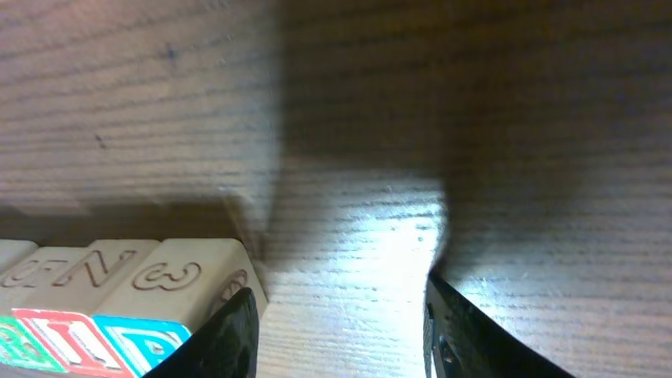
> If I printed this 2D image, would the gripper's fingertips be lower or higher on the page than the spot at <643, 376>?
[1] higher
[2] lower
[1] higher
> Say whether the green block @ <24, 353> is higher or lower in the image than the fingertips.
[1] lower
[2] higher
[1] lower
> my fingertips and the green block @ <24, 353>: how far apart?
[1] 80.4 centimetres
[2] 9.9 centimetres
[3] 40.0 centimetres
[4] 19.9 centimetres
[2] 9.9 centimetres
